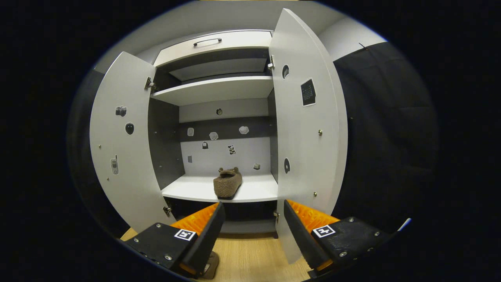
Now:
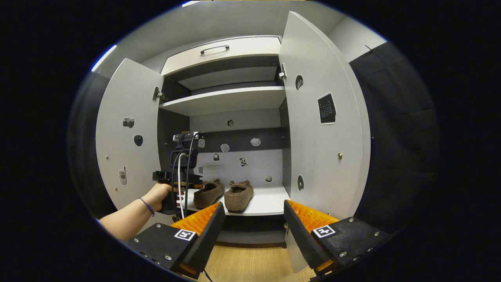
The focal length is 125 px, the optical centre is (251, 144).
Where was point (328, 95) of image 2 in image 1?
[310, 80]
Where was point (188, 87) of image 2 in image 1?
[179, 77]
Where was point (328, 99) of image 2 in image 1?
[309, 83]
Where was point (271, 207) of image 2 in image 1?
[260, 193]
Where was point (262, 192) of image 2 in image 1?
[251, 179]
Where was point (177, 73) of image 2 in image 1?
[169, 64]
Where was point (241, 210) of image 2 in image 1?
[230, 196]
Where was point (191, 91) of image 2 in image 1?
[182, 81]
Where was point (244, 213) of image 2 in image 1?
[233, 199]
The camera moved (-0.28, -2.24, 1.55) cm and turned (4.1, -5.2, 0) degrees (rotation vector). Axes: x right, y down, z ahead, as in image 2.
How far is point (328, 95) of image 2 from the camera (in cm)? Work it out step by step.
Match in image 1: (310, 80)
Lens distortion: too large to triangulate
Depth by eye ≈ 12.9 cm
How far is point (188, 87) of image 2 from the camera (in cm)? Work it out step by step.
Match in image 1: (179, 77)
Lens distortion: too large to triangulate
Depth by eye ≈ 59.2 cm
